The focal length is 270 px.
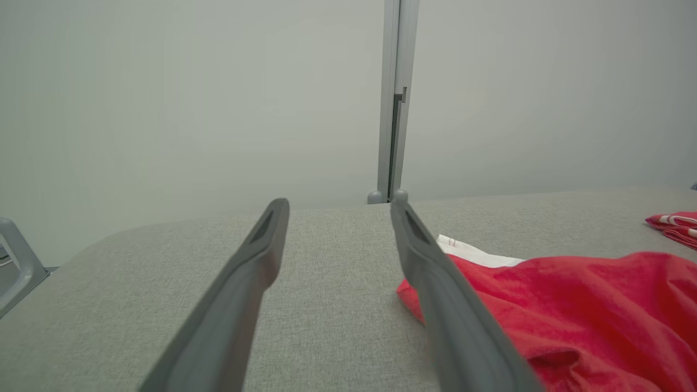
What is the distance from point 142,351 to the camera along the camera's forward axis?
21.2 centimetres

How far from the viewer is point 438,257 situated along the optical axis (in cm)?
7.7

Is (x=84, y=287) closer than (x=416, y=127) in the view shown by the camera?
Yes

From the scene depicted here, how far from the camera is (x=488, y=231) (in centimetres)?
33.5

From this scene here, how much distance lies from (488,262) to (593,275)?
0.083m

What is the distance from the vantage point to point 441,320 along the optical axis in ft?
0.208

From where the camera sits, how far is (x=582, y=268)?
209 mm

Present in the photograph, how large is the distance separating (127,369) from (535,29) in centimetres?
83.8

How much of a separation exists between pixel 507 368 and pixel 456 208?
37.7cm

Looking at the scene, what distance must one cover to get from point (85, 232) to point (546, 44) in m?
1.252

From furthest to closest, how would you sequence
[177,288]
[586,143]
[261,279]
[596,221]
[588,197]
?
[586,143] → [588,197] → [596,221] → [177,288] → [261,279]

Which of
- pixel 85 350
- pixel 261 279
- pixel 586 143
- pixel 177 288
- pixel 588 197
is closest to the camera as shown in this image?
pixel 261 279

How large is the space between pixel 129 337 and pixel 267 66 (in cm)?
51.0

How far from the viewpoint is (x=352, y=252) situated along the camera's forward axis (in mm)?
311

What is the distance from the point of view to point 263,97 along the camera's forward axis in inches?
23.02

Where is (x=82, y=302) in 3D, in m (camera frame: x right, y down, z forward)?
(-0.272, 0.119, 0.263)

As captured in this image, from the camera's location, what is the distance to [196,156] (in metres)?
0.635

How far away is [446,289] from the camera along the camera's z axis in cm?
6.8

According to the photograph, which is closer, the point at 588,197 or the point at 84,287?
the point at 84,287

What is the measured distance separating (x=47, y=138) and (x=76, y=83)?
167mm

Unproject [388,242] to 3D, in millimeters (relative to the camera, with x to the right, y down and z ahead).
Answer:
(52, 66, 325)

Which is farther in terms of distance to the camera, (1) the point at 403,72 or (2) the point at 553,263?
(1) the point at 403,72

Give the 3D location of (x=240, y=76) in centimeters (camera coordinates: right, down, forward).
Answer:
(-22.2, -23.7, 56.2)
